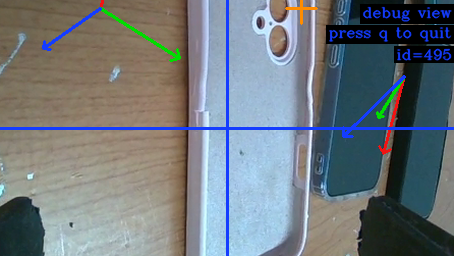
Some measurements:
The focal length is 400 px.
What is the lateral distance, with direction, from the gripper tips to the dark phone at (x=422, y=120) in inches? 7.0 inches right
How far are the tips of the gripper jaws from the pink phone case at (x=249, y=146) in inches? 4.2 inches
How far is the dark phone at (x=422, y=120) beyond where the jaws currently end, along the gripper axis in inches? 7.9 inches
